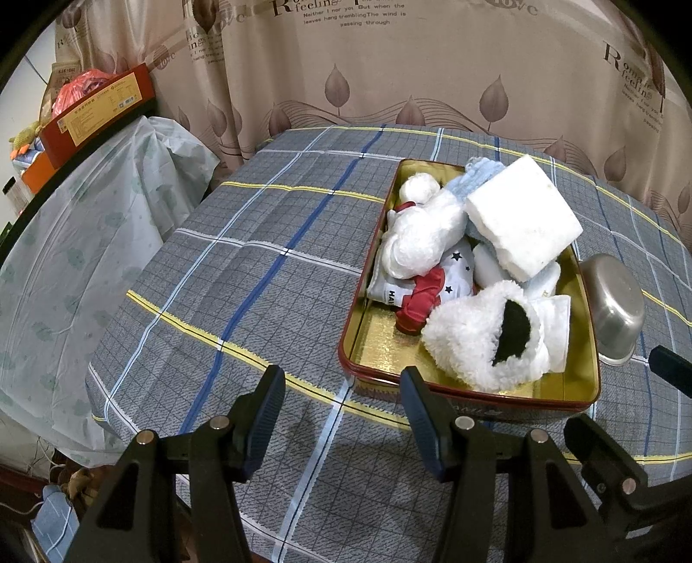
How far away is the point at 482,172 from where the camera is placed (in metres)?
0.180

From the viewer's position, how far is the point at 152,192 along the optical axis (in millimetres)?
544

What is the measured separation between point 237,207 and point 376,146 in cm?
23.2

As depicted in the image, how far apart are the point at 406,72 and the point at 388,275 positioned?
1.322ft

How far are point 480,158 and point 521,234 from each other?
0.092m

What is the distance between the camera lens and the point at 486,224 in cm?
15.0

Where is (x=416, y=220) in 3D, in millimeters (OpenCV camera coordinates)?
(52, -54, 175)

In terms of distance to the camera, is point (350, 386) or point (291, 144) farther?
point (291, 144)

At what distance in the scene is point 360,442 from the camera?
15.4 cm

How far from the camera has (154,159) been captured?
51.8 cm

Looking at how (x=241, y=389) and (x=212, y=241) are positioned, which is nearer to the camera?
(x=241, y=389)

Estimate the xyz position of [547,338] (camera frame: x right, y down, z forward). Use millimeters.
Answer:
(145, 28, 144)

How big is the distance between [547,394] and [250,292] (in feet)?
0.854

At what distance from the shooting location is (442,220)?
0.175m

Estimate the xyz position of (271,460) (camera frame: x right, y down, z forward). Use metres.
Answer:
(-0.046, 0.106, 0.147)

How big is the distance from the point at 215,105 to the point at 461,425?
0.613 meters

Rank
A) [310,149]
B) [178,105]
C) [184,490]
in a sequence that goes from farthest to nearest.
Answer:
[178,105], [310,149], [184,490]

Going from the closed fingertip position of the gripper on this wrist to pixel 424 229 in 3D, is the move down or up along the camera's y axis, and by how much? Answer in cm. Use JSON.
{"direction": "up", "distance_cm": 8.2}

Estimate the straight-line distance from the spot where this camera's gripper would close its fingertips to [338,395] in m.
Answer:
0.054

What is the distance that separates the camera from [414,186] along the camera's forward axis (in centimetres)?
24.9

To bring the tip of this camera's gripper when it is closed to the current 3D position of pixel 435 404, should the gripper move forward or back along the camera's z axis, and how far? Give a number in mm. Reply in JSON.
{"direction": "back", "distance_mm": 44}

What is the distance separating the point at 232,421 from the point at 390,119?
20.75 inches

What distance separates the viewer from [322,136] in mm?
417

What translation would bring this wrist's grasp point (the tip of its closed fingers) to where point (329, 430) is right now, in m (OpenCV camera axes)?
(-0.008, 0.052, 0.029)

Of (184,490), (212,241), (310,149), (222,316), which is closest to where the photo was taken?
(184,490)

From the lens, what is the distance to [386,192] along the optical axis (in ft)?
0.973

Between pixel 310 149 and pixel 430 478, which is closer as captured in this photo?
pixel 430 478
